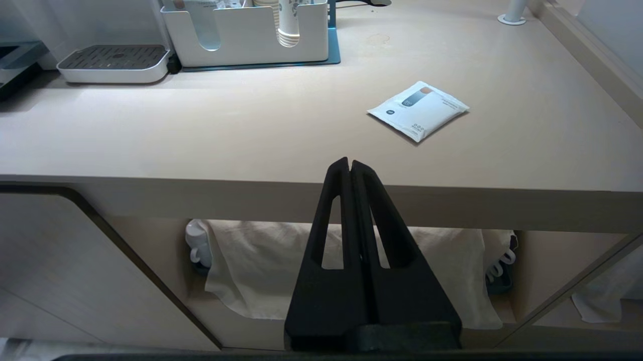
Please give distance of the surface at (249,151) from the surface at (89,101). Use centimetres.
32.5 centimetres
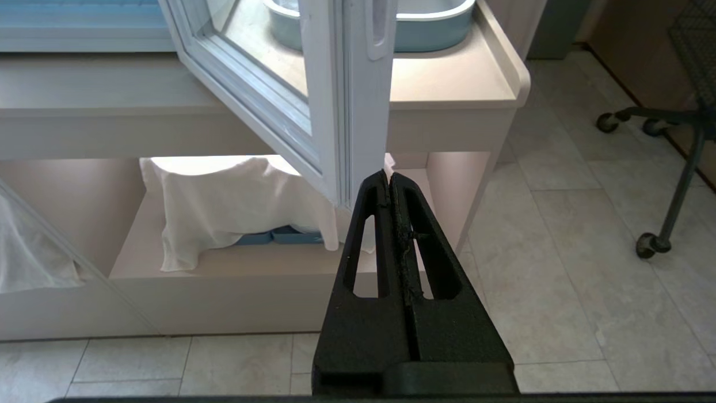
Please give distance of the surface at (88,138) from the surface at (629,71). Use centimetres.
234.4 centimetres
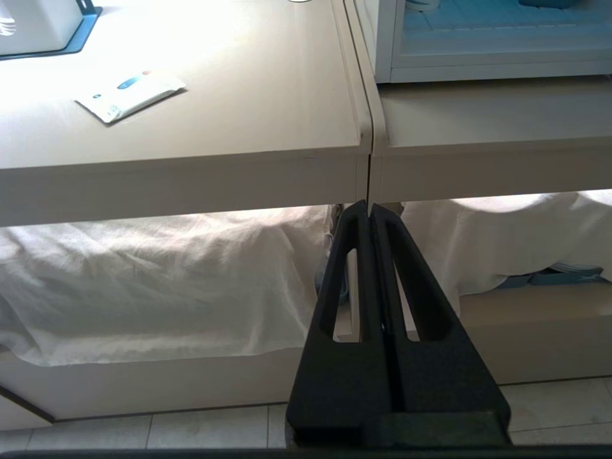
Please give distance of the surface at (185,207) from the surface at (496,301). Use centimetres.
69.0 centimetres
